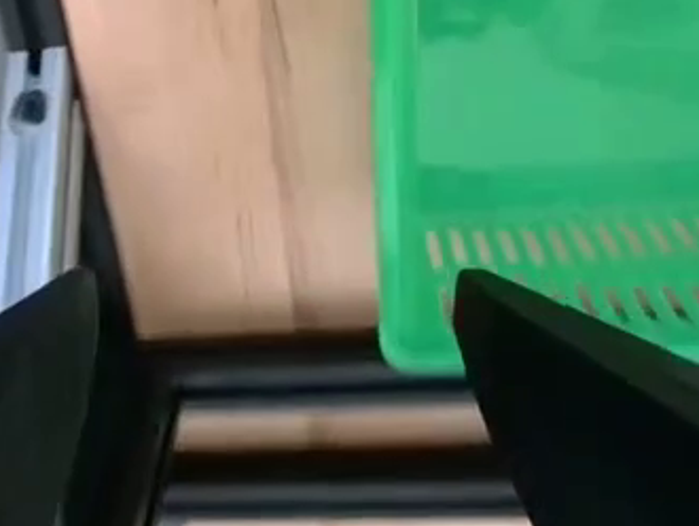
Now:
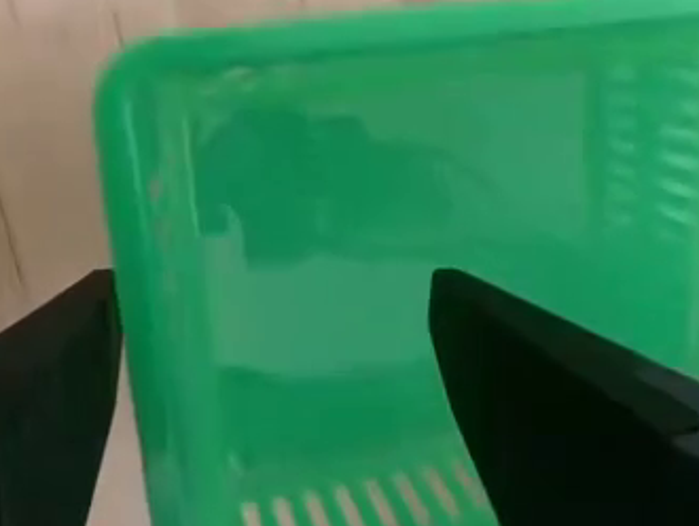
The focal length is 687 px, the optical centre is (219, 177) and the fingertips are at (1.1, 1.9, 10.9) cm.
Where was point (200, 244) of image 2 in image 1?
[416, 54]
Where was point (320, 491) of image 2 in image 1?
[486, 229]
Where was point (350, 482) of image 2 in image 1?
[510, 228]
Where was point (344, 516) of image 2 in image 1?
[501, 247]
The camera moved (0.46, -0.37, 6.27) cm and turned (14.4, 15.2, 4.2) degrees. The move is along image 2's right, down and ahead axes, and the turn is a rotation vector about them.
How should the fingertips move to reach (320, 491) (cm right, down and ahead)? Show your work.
Same point in image 1: (486, 229)
Lens distortion: small
Corrected for the turn = (486, 229) rotated by (-14.4, -15.2, -4.2) degrees = (308, 388)
Parallax in y = 388 − 491 = -103 px
Pixels from centre = 388 − 177 = 211 px
Depth = (focal length × move down − pixels from centre × move ahead) / parallax = (687 × (-0.37) − 211 × 6.27) / (-103) = (-254.19 − 1322.97) / (-103) = -1577.16 / (-103) = 15.3 cm
Right of the camera = (x − centre x) × depth / focal length = (320 − 219) × 15.3 / 687 = 2.2 cm
Down from the camera = (y − centre y) × depth / focal length = (491 − 177) × 15.3 / 687 = 7.0 cm
From the fingertips = (right, down, depth) − fingertips = (2.2, 7.0, 15.3) − (1.1, 1.9, 10.9) = (1.1, 5.1, 4.4) cm
Would the fingertips close on that exact spot? no
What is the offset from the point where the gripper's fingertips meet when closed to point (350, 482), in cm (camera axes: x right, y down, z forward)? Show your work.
Same point in image 1: (510, 228)
Lens distortion: small
Corrected for the turn = (510, 228) rotated by (-14.4, -15.2, -4.2) degrees = (329, 384)
Parallax in y = 384 − 482 = -98 px
Pixels from centre = 384 − 177 = 207 px
Depth = (focal length × move down − pixels from centre × move ahead) / parallax = (687 × (-0.37) − 207 × 6.27) / (-98) = (-254.19 − 1297.89) / (-98) = -1552.08 / (-98) = 15.8 cm
Right of the camera = (x − centre x) × depth / focal length = (350 − 219) × 15.8 / 687 = 3.0 cm
Down from the camera = (y − centre y) × depth / focal length = (482 − 177) × 15.8 / 687 = 7.0 cm
From the fingertips = (right, down, depth) − fingertips = (3.0, 7.0, 15.8) − (1.1, 1.9, 10.9) = (1.9, 5.1, 4.9) cm
Would the fingertips close on that exact spot? no
